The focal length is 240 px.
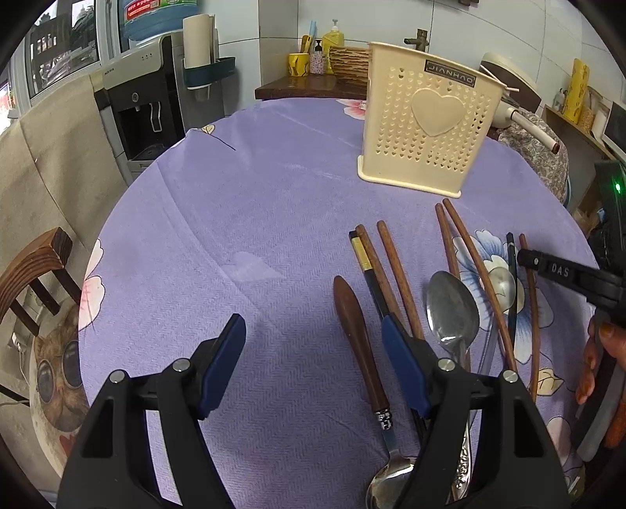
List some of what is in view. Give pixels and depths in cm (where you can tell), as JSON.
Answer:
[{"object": "steel spoon", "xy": [452, 309], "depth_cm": 13.2}, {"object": "wooden chair", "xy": [31, 274]}, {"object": "cream perforated utensil holder", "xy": [425, 121], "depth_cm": 19.1}, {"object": "wooden-handled spoon", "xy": [358, 345], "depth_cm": 13.7}, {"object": "water dispenser", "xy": [149, 102]}]

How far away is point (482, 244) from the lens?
7.94 inches

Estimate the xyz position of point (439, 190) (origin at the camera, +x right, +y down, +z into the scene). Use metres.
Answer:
(0.149, -0.074, 0.250)

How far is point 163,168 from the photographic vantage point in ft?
0.912

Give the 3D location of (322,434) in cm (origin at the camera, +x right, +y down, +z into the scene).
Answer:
(0.6, 10.1, 10.6)

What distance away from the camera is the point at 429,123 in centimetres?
19.2

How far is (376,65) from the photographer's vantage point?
160 mm

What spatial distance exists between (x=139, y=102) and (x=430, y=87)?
2.552 feet

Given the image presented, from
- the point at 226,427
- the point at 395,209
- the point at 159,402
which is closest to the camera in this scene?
the point at 159,402

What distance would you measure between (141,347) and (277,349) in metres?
0.102

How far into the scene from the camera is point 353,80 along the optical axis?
60.6 cm

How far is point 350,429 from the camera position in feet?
0.354

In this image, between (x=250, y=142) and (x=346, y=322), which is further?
(x=250, y=142)

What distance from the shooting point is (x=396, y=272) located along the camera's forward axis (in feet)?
0.573

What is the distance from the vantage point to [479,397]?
53 millimetres

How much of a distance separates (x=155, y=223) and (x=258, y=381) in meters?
0.188

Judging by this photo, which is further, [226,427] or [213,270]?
[213,270]

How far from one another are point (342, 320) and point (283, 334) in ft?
0.127
